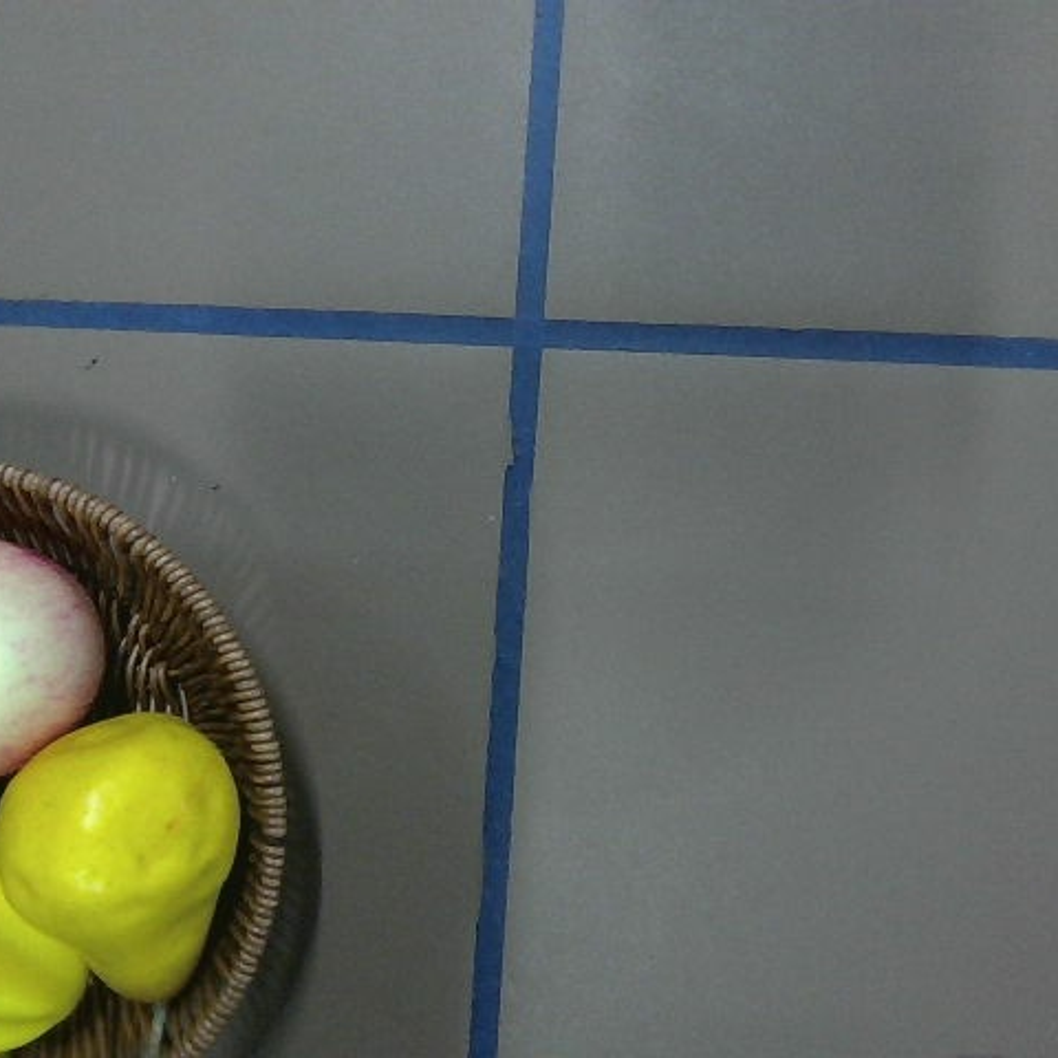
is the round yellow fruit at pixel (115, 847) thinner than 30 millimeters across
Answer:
No.
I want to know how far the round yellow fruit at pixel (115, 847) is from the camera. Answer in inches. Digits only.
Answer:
11.2
